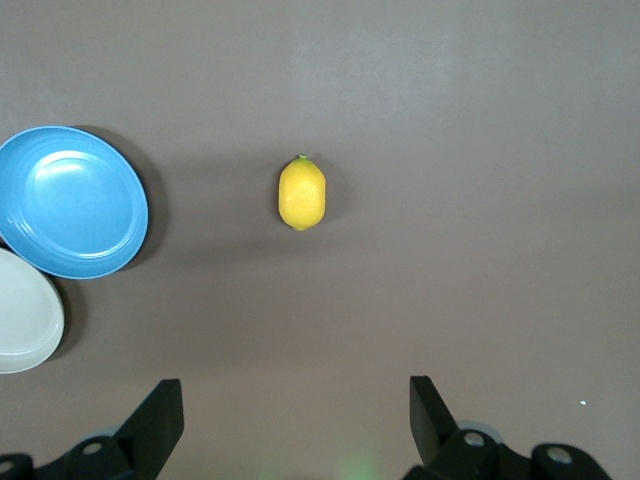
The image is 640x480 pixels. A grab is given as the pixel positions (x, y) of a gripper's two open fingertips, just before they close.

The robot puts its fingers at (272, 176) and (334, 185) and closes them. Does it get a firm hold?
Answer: Yes

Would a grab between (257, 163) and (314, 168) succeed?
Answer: No

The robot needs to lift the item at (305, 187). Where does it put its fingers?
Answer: [[272, 191], [332, 193]]

